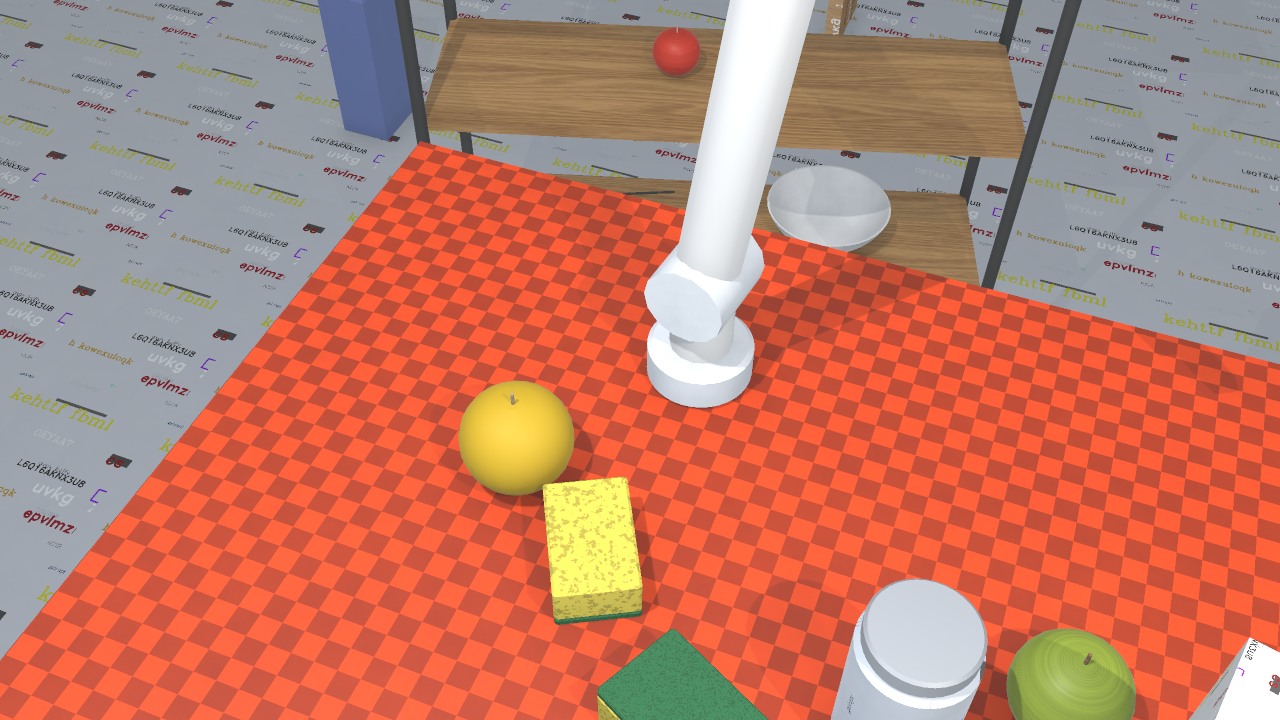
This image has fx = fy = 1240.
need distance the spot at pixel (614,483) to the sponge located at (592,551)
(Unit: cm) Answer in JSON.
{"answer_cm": 5.7}
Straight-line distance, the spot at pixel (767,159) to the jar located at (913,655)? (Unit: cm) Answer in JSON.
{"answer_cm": 31.9}
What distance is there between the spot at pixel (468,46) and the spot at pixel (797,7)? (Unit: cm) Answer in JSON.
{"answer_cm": 113.0}
